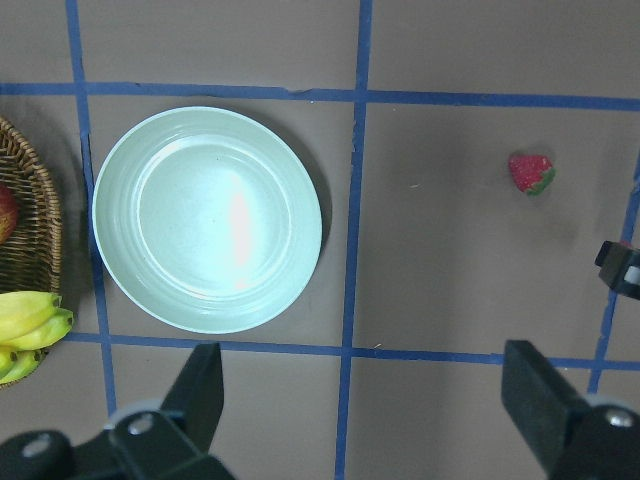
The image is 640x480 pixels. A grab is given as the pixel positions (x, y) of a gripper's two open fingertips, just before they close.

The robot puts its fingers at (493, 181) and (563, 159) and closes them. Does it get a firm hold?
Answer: Yes

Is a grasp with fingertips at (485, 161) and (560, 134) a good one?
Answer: No

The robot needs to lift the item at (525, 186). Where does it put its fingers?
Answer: [[514, 202], [543, 142]]

